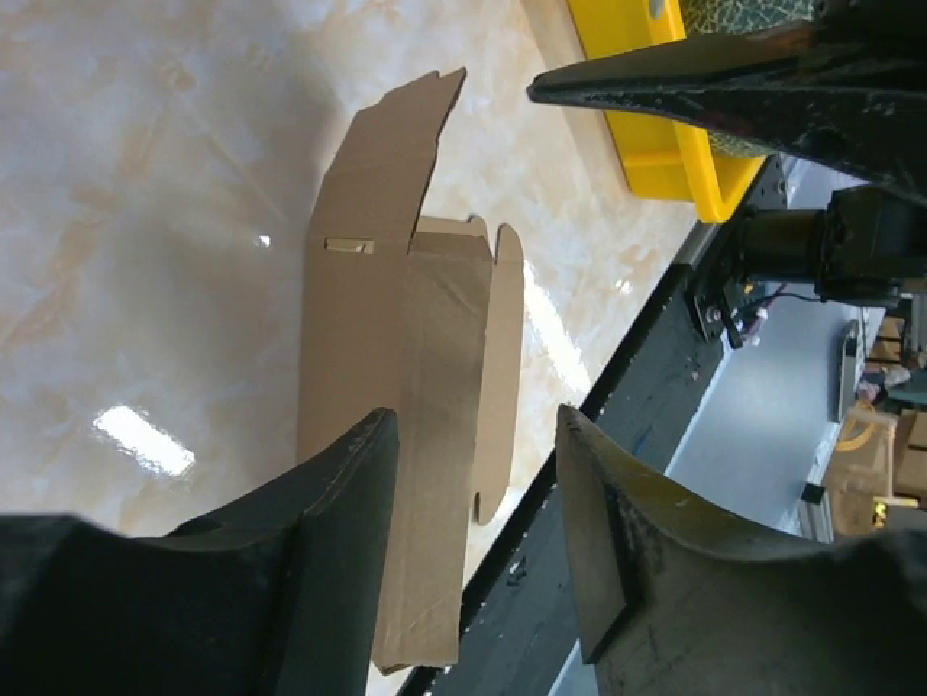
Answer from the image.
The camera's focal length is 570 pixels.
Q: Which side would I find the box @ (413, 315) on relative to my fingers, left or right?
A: left
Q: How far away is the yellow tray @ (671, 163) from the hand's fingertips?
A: ~24.4 cm
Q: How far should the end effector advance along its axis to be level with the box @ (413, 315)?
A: ~2.6 cm
